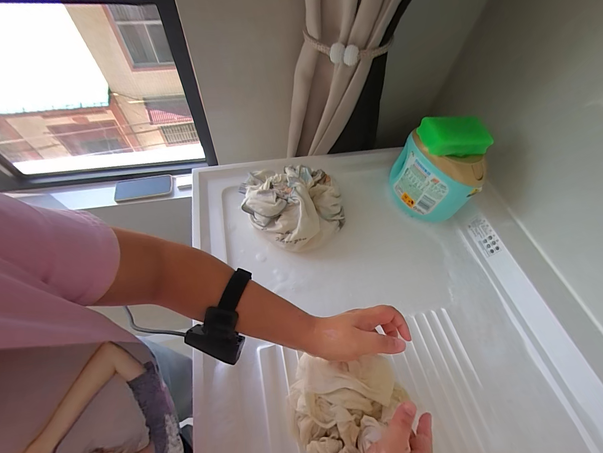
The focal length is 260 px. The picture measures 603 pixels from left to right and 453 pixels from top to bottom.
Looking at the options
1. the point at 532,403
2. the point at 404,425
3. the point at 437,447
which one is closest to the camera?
the point at 404,425

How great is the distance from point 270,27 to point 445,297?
0.853m

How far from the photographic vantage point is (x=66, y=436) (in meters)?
0.158

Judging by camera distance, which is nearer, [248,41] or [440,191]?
[440,191]

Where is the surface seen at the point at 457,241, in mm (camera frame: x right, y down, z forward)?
(330, 31, 554)

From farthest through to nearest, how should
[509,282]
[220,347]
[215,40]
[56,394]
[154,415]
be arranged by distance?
[215,40] > [509,282] > [220,347] > [154,415] > [56,394]

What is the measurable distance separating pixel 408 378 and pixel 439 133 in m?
0.404

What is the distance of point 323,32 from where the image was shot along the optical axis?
42.4 cm

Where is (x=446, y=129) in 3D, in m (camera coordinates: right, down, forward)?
(0.246, -0.163, 0.442)

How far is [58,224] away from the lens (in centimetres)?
21.9

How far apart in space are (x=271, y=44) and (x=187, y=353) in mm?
983

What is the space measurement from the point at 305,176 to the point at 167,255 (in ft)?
0.981

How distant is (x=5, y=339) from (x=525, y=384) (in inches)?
24.76

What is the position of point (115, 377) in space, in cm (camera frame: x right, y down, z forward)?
(-13.8, 11.2, 19.4)

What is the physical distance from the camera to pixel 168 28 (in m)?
0.525

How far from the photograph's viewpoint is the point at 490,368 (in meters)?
0.435

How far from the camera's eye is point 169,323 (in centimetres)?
65.4

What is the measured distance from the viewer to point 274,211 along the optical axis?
0.468 metres

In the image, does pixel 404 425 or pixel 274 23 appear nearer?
pixel 404 425

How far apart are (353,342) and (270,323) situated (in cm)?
9.6

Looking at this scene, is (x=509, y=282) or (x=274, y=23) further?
(x=274, y=23)

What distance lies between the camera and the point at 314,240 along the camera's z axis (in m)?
0.508

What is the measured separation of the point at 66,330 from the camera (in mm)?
182
